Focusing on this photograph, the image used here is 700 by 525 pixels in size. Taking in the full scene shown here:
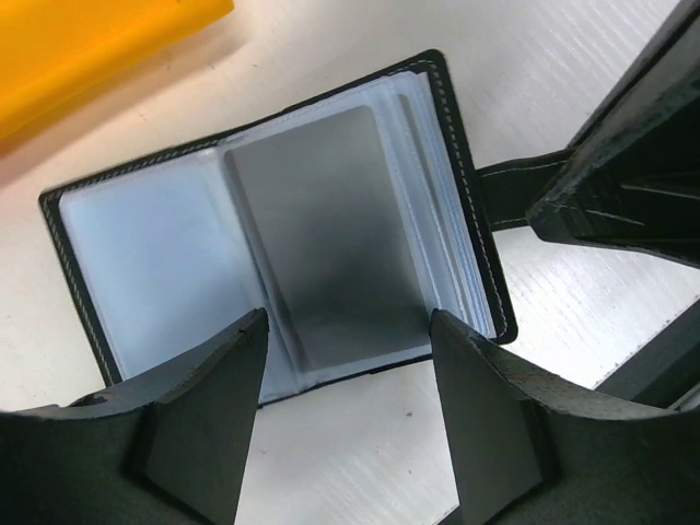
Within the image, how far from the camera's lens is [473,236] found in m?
0.141

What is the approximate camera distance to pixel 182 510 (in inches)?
3.02

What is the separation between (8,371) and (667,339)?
10.22 inches

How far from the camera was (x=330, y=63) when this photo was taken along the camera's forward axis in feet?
0.533

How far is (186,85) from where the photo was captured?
0.538ft

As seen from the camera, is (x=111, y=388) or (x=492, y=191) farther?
(x=492, y=191)

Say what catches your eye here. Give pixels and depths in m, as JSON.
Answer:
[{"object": "counter", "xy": [569, 66], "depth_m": 0.161}, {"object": "grey card", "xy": [328, 230], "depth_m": 0.148}]

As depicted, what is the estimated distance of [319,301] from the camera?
15.2 centimetres

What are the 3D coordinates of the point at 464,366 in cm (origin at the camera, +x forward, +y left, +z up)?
(10.5, -2.7, -2.4)

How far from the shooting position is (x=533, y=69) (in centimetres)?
16.1

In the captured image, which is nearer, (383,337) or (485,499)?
(485,499)

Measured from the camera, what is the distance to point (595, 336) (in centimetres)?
16.5

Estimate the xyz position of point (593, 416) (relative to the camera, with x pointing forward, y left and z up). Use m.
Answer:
(0.059, -0.034, -0.020)

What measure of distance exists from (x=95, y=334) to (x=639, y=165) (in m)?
0.175

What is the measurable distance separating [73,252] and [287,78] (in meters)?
0.103

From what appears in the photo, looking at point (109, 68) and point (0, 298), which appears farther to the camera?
point (0, 298)

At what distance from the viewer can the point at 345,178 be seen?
0.144m

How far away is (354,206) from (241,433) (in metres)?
0.078
